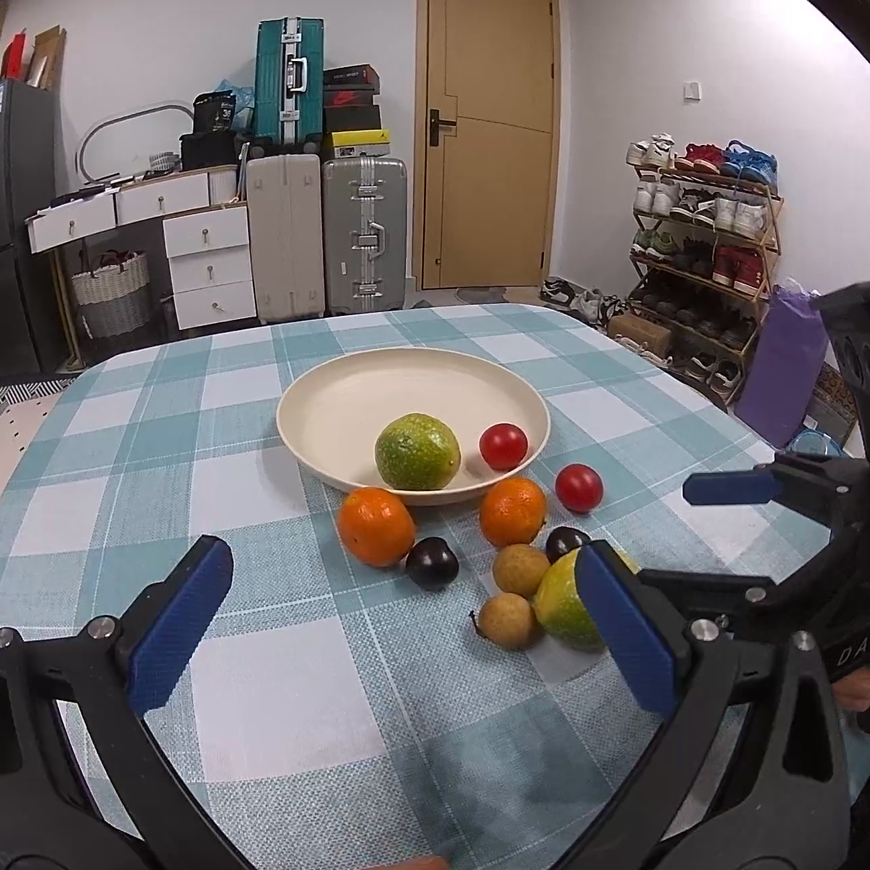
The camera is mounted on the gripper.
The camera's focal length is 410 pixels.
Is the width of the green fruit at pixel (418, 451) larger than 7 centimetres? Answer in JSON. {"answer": false}
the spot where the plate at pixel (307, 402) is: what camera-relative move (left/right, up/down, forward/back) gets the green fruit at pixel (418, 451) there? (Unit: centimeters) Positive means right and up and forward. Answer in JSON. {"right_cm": -8.5, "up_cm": 3.2, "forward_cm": 10.2}
